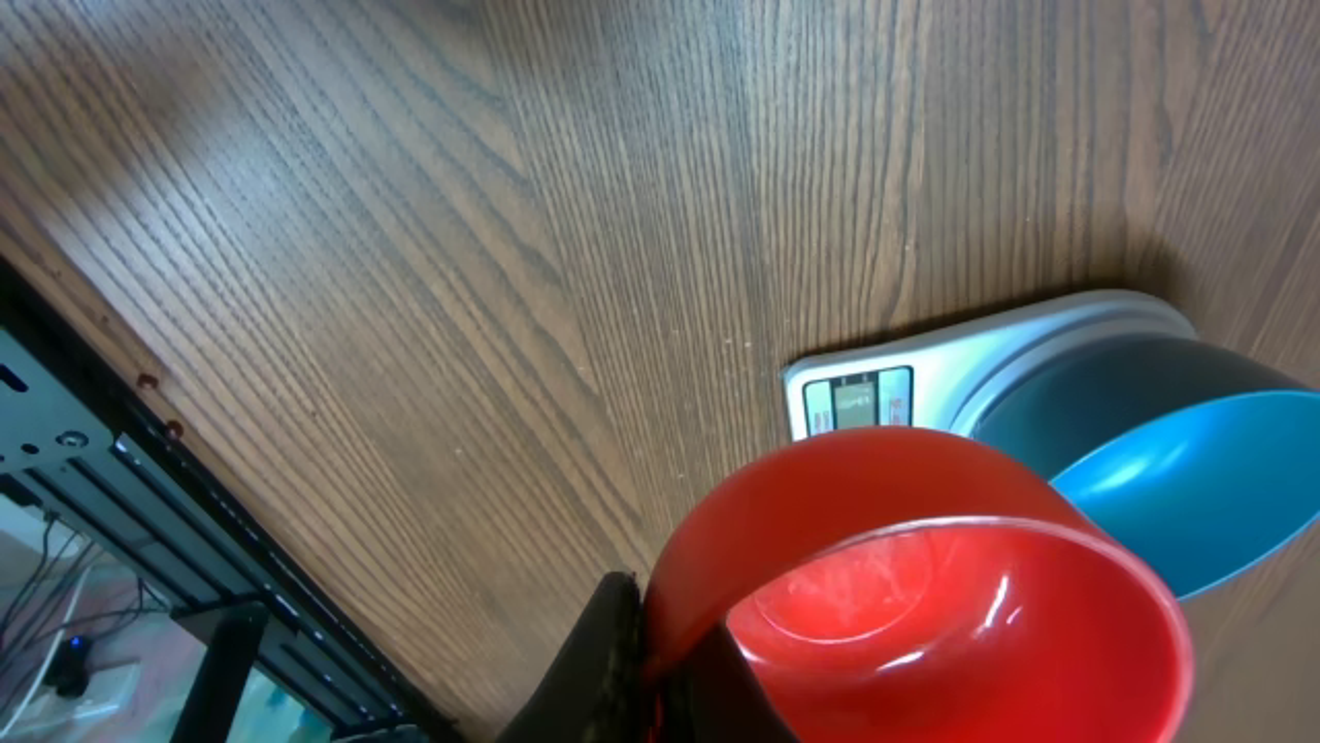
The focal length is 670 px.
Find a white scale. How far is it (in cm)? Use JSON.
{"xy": [929, 380], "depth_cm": 33.9}
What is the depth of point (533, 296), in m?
0.302
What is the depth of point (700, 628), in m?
0.073
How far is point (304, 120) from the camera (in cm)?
24.2
